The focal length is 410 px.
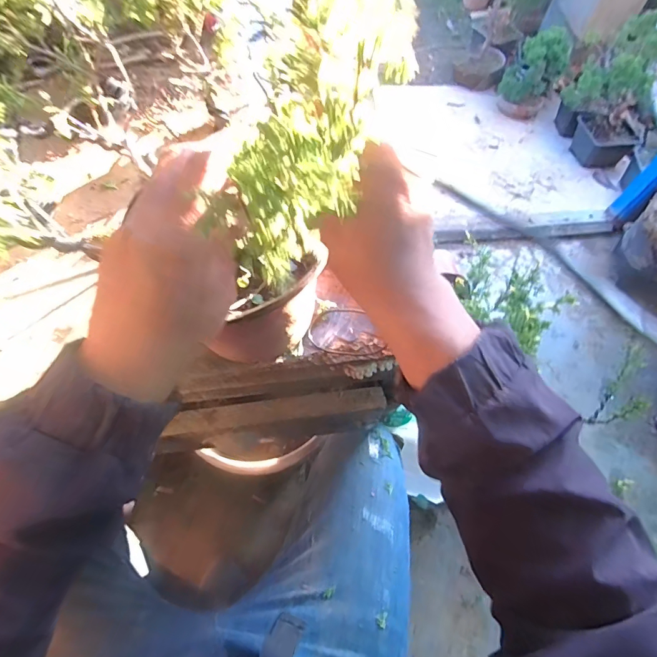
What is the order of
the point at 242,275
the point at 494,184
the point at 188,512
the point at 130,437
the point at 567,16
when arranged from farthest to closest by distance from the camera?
the point at 567,16 > the point at 494,184 > the point at 188,512 > the point at 242,275 > the point at 130,437

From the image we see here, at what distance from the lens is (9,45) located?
0.206 m

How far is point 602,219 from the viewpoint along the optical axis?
121.9cm

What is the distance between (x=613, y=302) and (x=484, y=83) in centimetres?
103.5

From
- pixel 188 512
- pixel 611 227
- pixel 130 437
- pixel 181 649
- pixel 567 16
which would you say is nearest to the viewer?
pixel 130 437

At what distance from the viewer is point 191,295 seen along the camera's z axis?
0.679 feet

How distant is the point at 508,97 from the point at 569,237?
0.642 meters

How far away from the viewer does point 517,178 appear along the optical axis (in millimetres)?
1358

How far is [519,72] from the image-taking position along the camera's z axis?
145.2cm

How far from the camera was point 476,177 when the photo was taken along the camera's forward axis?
135.4 centimetres

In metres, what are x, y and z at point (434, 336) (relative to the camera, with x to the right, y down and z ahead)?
(0.058, 0.004, 0.224)

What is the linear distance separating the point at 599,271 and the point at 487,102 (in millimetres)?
852

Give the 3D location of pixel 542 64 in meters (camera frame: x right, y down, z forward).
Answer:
(0.730, -0.903, 1.397)

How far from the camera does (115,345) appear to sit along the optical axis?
21.2 cm

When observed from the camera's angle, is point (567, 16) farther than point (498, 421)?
Yes

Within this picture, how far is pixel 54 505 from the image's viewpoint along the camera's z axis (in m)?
0.199

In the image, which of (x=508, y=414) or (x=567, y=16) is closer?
(x=508, y=414)

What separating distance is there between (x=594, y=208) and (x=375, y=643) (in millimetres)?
1337

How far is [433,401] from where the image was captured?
0.744 ft

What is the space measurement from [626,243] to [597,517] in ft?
3.622

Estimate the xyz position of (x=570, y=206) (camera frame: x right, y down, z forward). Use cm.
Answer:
(76.0, -38.3, 128.4)

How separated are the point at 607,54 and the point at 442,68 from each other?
1.900ft

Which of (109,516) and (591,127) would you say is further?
(591,127)
